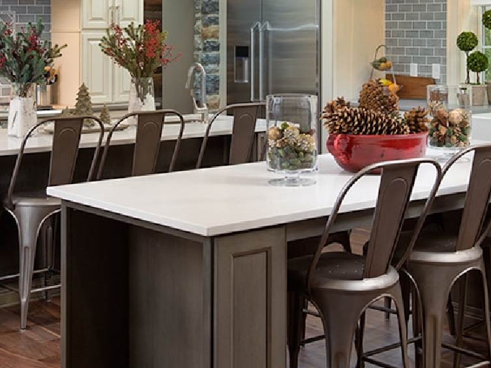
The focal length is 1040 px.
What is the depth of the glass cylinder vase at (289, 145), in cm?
342.4
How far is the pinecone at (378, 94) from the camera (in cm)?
392.0
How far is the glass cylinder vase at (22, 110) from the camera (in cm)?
504.7
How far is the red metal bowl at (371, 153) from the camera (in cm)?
371.5
